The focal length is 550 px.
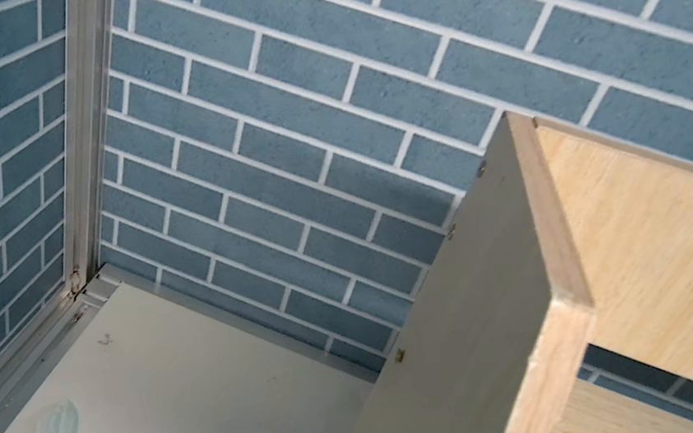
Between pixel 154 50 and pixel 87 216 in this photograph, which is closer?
pixel 154 50

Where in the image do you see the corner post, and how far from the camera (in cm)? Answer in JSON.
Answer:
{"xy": [96, 26], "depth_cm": 49.1}

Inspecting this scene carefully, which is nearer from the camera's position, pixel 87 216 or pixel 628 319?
pixel 628 319

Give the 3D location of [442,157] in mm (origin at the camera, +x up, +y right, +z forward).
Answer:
(51, 83, 531)

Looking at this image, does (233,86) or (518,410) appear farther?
(233,86)

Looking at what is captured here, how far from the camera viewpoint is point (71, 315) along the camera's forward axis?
0.574 metres

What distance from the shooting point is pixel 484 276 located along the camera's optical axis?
20.7 centimetres

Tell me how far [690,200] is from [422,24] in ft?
0.902

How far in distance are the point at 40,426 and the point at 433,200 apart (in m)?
0.408

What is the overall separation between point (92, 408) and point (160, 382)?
68mm

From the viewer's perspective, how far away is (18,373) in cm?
50.2

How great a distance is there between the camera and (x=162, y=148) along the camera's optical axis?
0.572 meters

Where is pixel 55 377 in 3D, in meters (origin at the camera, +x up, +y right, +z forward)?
(-0.145, -0.279, 0.494)

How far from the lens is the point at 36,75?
0.458 m

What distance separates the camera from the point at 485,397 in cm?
17.3

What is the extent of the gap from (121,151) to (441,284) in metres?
0.441

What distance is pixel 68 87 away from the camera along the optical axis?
0.509 m

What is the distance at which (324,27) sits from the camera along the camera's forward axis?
487 millimetres
